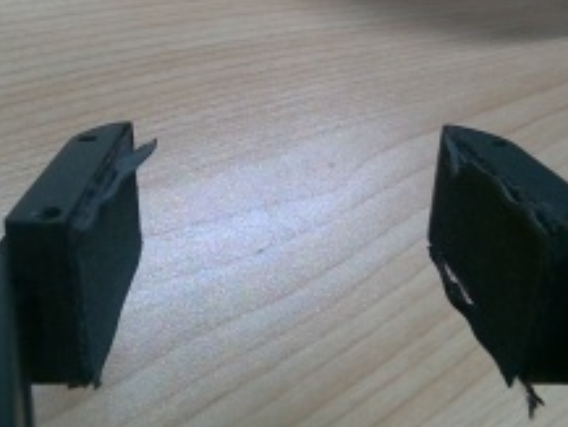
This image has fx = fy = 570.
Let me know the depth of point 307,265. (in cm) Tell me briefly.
Point 307,265 lies at roughly 15.8 cm from the camera.

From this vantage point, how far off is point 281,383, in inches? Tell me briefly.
From the viewpoint of this photo, point 281,383 is 5.5 in away.

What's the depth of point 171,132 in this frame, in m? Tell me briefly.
The depth of point 171,132 is 0.160 m.

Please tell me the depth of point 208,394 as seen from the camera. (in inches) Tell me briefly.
Point 208,394 is at a depth of 5.3 in.

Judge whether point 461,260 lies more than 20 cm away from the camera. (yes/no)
no

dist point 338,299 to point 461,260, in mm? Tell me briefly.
The straight-line distance between point 338,299 and point 461,260 is 60 mm.

